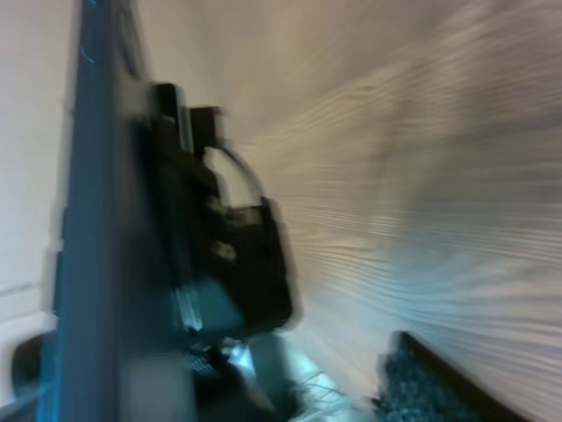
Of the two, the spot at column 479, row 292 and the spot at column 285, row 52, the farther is the spot at column 285, row 52.
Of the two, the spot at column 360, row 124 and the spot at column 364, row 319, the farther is the spot at column 364, row 319.
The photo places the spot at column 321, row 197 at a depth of 507 millimetres.
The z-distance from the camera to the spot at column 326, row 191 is 491 millimetres.
